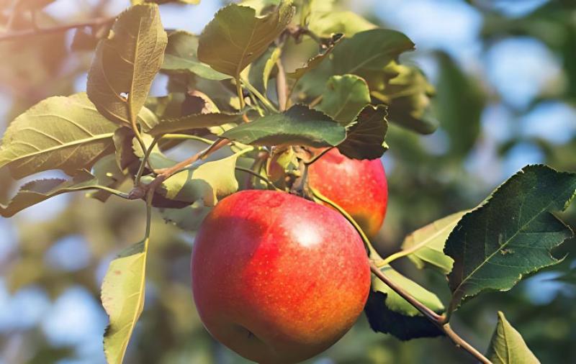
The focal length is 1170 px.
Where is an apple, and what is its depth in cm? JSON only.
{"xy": [353, 187], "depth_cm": 58.7}
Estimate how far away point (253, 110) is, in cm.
56.1
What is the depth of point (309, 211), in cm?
52.7
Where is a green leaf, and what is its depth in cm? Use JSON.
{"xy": [289, 129], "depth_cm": 47.1}
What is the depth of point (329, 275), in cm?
51.6
